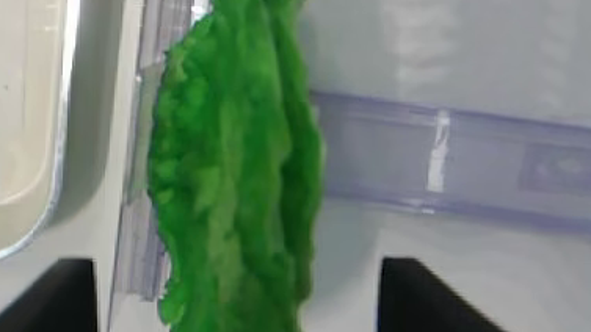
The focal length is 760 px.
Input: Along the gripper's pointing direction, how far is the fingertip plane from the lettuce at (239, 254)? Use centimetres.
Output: About 3.9 cm along the axis.
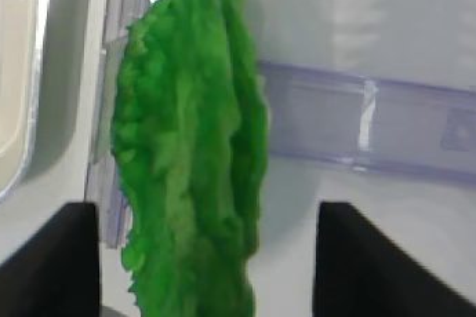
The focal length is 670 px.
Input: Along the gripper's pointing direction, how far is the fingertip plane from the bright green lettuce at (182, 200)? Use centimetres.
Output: About 3.8 cm along the axis.
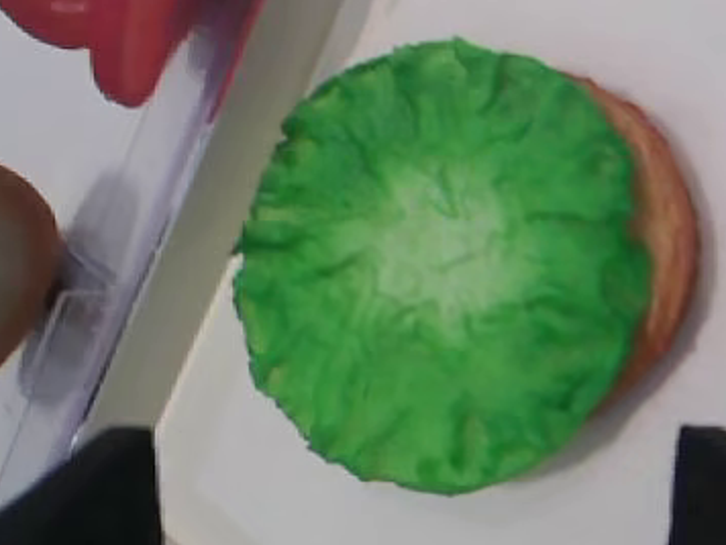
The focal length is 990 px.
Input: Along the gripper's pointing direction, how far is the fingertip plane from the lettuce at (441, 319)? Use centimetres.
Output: About 10.4 cm along the axis.
